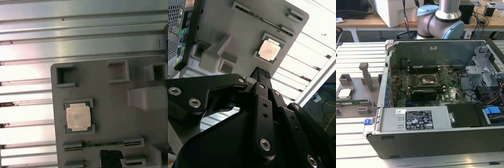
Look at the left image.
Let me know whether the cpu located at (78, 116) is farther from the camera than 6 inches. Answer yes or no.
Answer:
Yes.
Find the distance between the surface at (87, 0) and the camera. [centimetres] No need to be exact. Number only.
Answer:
38
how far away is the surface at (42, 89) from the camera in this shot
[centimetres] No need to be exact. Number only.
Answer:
37
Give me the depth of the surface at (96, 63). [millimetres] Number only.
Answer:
362
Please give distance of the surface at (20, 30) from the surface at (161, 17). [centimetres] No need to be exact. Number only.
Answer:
28
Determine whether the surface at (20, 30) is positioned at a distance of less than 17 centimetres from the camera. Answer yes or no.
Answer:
No.
